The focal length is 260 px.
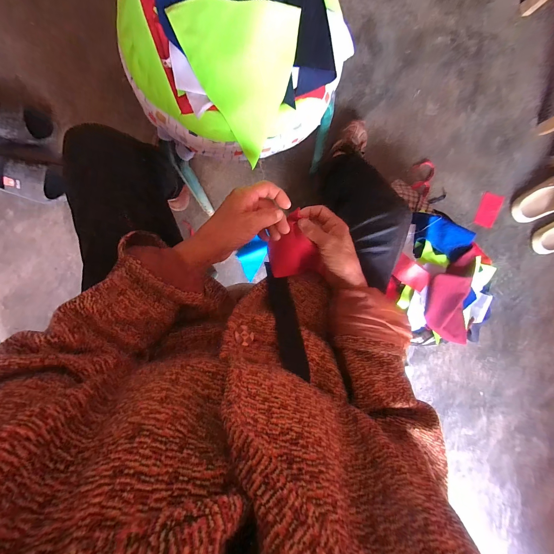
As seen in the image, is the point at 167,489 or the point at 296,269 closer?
the point at 167,489

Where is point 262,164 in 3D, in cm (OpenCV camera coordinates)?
(-4.2, -32.8, 75.5)

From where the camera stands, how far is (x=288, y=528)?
122 millimetres

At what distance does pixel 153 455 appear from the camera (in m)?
0.15

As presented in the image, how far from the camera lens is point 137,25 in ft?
1.06

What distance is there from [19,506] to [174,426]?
0.08m

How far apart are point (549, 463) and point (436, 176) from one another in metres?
1.03

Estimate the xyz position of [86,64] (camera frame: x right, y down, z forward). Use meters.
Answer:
(-0.566, -0.633, 0.768)

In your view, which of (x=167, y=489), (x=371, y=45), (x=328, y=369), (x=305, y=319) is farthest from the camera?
(x=371, y=45)

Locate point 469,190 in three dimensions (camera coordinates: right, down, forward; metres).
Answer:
(0.579, -0.260, 0.777)

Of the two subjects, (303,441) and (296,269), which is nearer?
(303,441)

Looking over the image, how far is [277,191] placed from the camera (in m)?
0.33

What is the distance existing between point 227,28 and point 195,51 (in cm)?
4.8

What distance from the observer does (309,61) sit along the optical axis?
330 millimetres

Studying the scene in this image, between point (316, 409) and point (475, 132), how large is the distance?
0.93 metres

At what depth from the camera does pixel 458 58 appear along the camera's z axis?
0.73m

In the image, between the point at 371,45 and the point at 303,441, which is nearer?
the point at 303,441

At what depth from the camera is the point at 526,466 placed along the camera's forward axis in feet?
2.84

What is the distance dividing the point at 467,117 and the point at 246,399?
3.203 feet

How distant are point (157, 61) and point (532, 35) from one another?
1.07 m

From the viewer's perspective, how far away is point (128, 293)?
0.900 feet

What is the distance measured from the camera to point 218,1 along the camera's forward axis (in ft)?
1.02

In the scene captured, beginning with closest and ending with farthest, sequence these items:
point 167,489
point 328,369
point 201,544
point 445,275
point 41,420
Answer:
point 201,544 < point 167,489 < point 41,420 < point 328,369 < point 445,275
